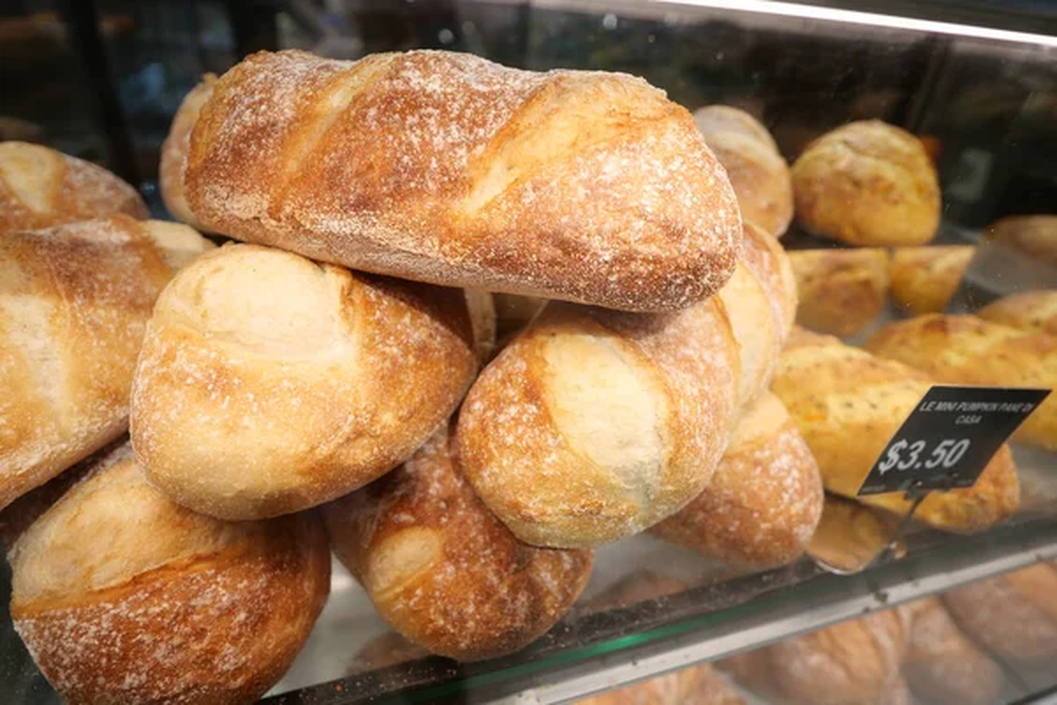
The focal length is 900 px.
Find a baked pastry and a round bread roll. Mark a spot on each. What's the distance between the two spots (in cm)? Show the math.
Baked pastry: pixel (465, 178), depth ≈ 30.4 cm
Round bread roll: pixel (289, 379), depth ≈ 30.3 cm
Gap in the image plane ≈ 9.0 cm
Depth gap = 30.4 - 30.3 = 0.1 cm
Distance = sqrt(gap in the image plane^2 + depth gap^2) = sqrt(9.0^2 + 0.1^2) = 9.0 cm
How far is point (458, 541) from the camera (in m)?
0.363
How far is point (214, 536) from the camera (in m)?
0.331
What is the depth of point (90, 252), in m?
0.357
